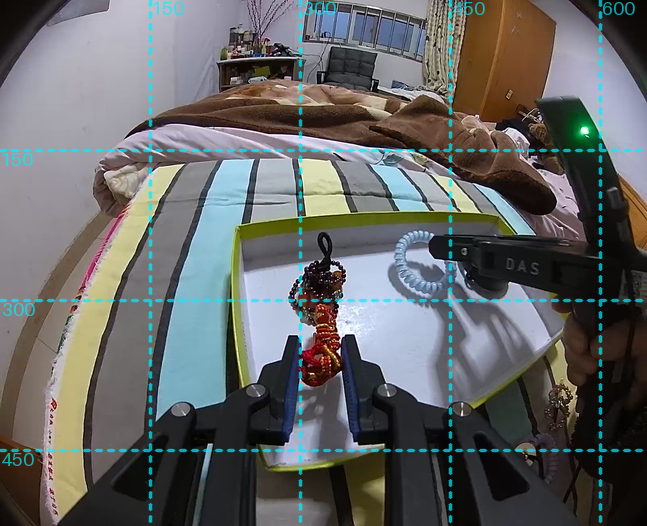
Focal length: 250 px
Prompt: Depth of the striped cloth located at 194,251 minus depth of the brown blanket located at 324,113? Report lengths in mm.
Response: -381 mm.

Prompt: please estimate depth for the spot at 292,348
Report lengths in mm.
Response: 103 mm.

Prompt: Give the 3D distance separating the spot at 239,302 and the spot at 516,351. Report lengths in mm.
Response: 214 mm.

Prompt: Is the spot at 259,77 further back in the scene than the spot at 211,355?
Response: Yes.

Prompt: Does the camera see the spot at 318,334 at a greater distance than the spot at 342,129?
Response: No.

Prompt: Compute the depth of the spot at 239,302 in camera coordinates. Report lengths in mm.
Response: 133 mm.

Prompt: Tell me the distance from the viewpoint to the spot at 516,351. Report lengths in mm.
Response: 152 mm.

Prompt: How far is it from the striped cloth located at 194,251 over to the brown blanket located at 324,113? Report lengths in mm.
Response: 580 mm.

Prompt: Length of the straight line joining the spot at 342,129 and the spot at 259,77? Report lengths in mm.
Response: 1862 mm.

